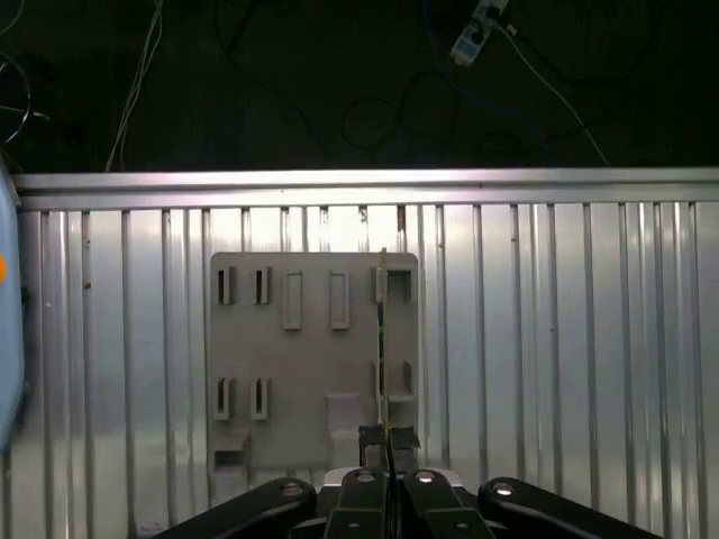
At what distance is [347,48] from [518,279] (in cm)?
108.8

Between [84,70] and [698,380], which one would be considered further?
[84,70]

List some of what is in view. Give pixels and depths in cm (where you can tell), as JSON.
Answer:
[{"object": "plate", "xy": [305, 371], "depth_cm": 44.3}, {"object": "stick", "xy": [383, 338]}]

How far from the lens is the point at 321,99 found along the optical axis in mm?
1295

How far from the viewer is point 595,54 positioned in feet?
4.425

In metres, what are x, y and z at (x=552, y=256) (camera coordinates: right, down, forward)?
(0.204, -0.020, 0.469)

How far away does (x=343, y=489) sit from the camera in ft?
0.352

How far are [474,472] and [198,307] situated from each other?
0.331 metres

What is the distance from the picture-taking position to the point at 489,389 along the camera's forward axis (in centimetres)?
46.0

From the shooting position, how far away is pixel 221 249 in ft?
1.474

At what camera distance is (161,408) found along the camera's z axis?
44.3 centimetres

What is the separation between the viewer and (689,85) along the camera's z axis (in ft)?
4.476

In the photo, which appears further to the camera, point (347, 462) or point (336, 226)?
point (336, 226)

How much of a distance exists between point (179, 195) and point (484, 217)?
0.314 m

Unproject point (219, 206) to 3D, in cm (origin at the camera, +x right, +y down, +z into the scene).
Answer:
(-14.2, -7.0, 45.1)

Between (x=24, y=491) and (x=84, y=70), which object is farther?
(x=84, y=70)

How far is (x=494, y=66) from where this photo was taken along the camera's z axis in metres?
1.326

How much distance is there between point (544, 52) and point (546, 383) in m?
1.233
